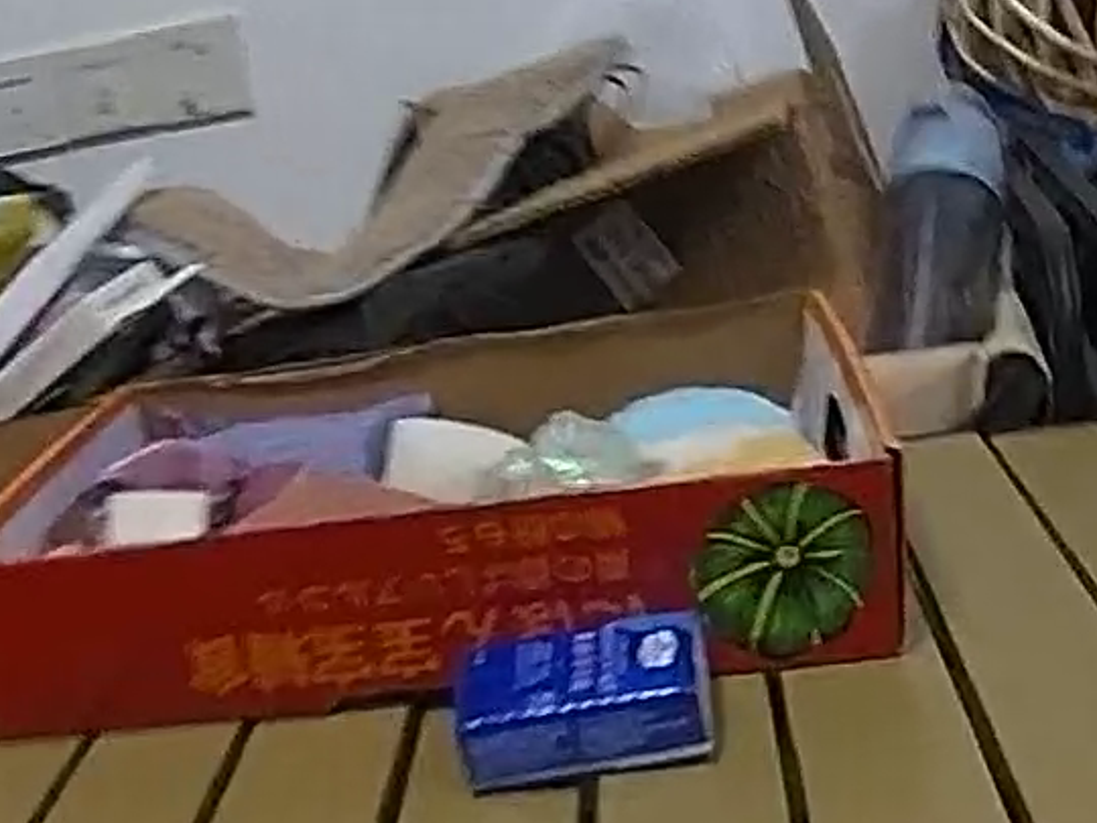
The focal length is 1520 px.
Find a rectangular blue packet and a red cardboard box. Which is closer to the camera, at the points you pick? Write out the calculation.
Rectangular blue packet: pixel (584, 702), depth ≈ 44.1 cm
Red cardboard box: pixel (350, 643), depth ≈ 49.9 cm
Depths: 44.1 < 49.9
Closer to the camera: rectangular blue packet
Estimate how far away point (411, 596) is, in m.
0.489
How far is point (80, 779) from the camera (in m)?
0.495
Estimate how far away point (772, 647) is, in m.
0.484
